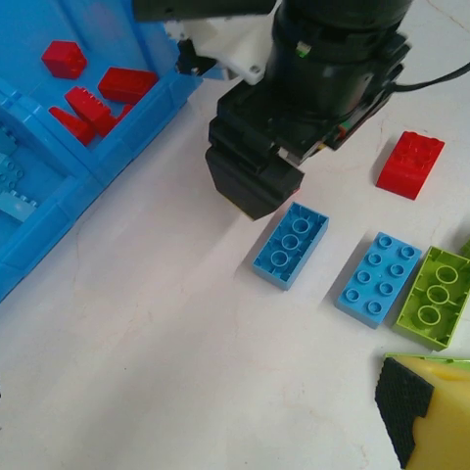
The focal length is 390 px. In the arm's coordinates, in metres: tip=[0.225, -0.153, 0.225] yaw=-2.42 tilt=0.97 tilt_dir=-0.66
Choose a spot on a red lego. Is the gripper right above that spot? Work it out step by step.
Red lego: pixel (410, 162)
Where the gripper would land: (266, 418)
Gap right in the image ≈ 0.136 m
Gap up in the image ≈ 0.179 m
Image right, in the arm's axes = (cos(yaw), sin(yaw)) = (cos(-2.42), sin(-2.42)) = (-0.751, -0.661)
Image up, in the arm's axes = (-sin(yaw), cos(yaw)) = (0.661, -0.751)
Move = gap right · image right + gap up · image up = 0.136 · (-0.751, -0.661) + 0.179 · (0.661, -0.751) = (0.016, -0.224) m
Goal = tip + move = (0.225, -0.153) + (0.016, -0.224) = (0.241, -0.377) m
Distance to move = √(0.016² + (-0.224)²) = 0.225 m
Lined up (within 0.02 m)? 0.225 ≥ 0.02, so no
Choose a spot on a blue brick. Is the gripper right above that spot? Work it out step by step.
Blue brick: pixel (280, 261)
Where the gripper would land: (266, 418)
Gap right in the image ≈ 0.026 m
Gap up in the image ≈ 0.111 m
Image right, in the arm's axes = (cos(yaw), sin(yaw)) = (cos(-2.42), sin(-2.42)) = (-0.751, -0.661)
Image up, in the arm's axes = (-sin(yaw), cos(yaw)) = (0.661, -0.751)
Move = gap right · image right + gap up · image up = 0.026 · (-0.751, -0.661) + 0.111 · (0.661, -0.751) = (0.054, -0.101) m
Goal = tip + move = (0.225, -0.153) + (0.054, -0.101) = (0.279, -0.254) m
Distance to move = √(0.054² + (-0.101)²) = 0.115 m
Lined up (within 0.02 m)? 0.115 ≥ 0.02, so no
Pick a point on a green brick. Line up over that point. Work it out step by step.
Green brick: pixel (435, 304)
Where the gripper would land: (266, 418)
Gap right in the image ≈ 0.121 m
Gap up in the image ≈ 0.065 m
Image right, in the arm's axes = (cos(yaw), sin(yaw)) = (cos(-2.42), sin(-2.42)) = (-0.751, -0.661)
Image up, in the arm's axes = (-sin(yaw), cos(yaw)) = (0.661, -0.751)
Move = gap right · image right + gap up · image up = 0.121 · (-0.751, -0.661) + 0.065 · (0.661, -0.751) = (-0.048, -0.129) m
Goal = tip + move = (0.225, -0.153) + (-0.048, -0.129) = (0.177, -0.282) m
Distance to move = √((-0.048)² + (-0.129)²) = 0.138 m
Already lined up (within 0.02 m)? 0.138 ≥ 0.02, so no
